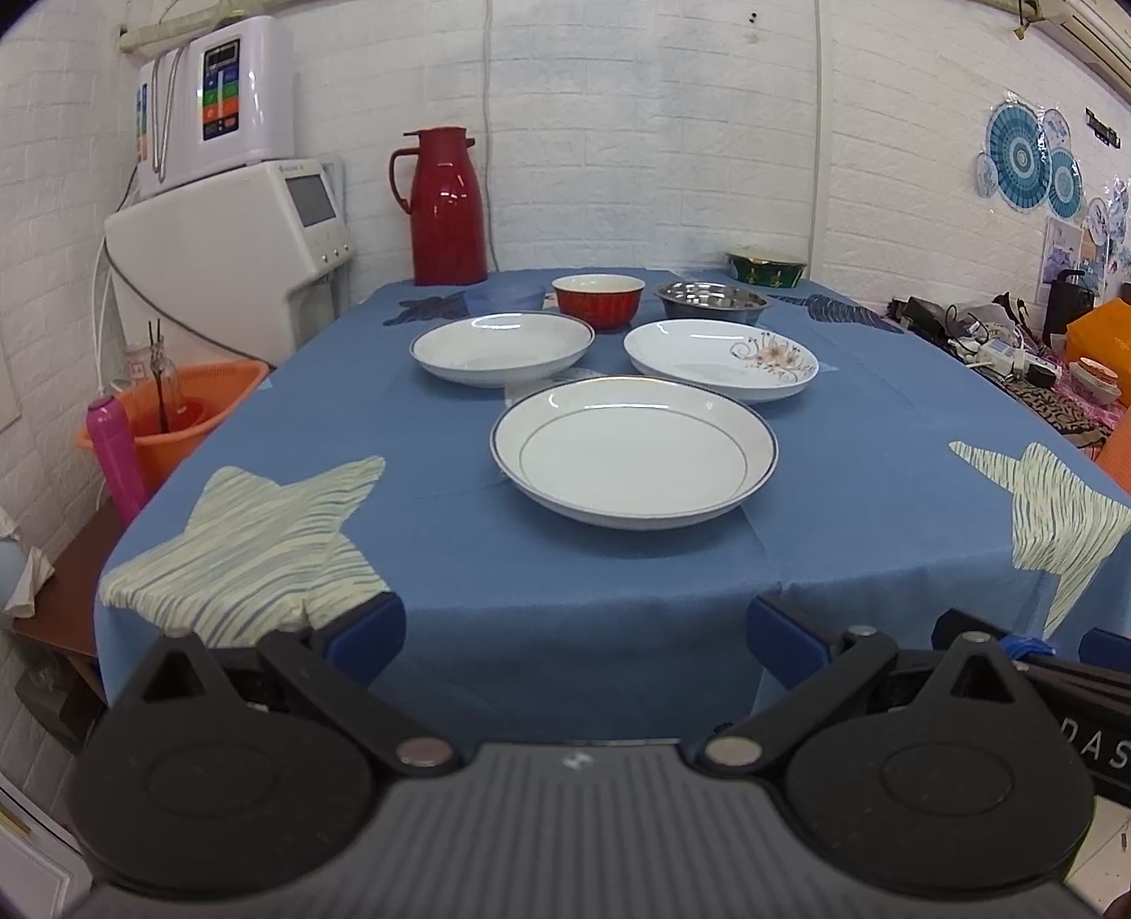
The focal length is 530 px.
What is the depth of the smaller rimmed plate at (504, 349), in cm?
50.1
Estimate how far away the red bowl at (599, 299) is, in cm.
59.4
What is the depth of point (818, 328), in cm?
65.4
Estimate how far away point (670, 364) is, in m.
0.49
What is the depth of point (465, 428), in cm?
39.4
